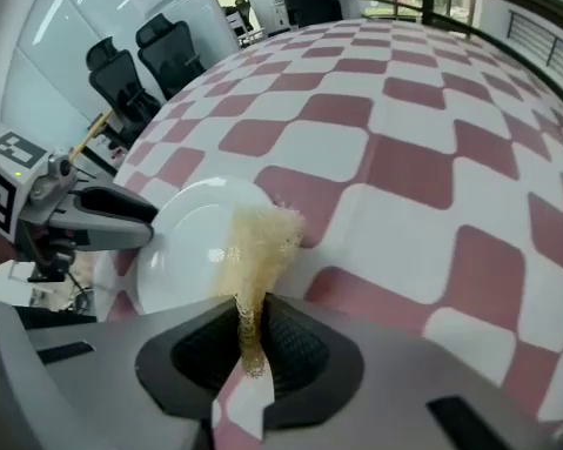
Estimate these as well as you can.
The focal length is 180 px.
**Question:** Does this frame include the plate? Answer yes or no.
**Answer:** yes

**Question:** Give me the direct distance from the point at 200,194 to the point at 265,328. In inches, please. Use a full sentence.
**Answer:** The point at 200,194 and the point at 265,328 sit about 5.5 inches from each other.

